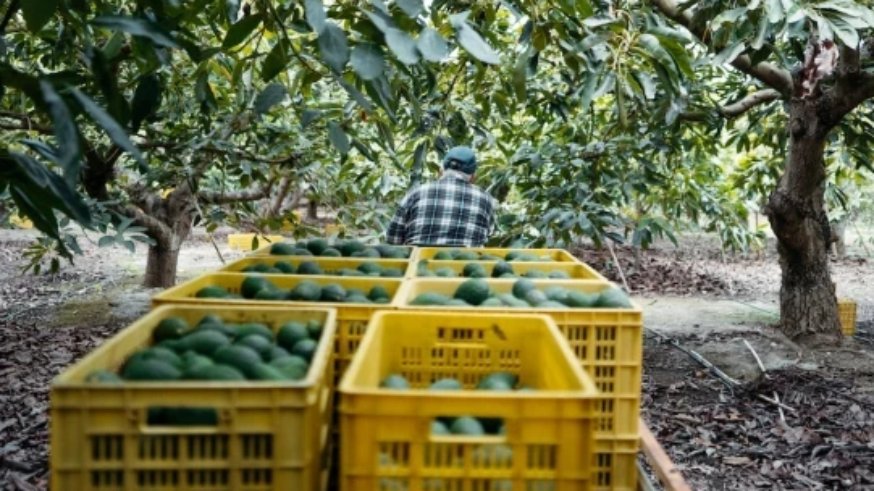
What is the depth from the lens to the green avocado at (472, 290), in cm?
178.3
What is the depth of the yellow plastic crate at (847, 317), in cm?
645.7
